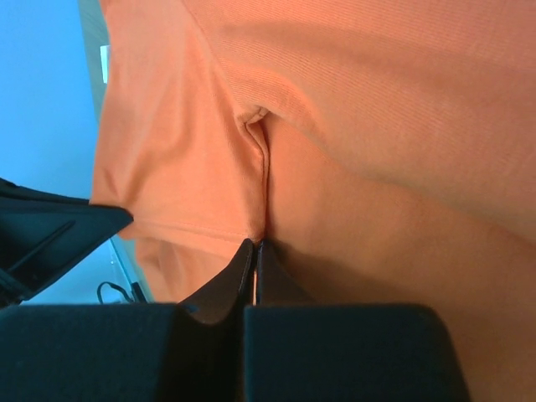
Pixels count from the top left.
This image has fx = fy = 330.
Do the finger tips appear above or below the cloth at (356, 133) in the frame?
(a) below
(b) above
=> a
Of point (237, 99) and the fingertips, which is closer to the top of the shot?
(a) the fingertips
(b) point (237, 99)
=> b
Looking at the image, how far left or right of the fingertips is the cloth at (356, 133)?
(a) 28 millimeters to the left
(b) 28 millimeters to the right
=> b
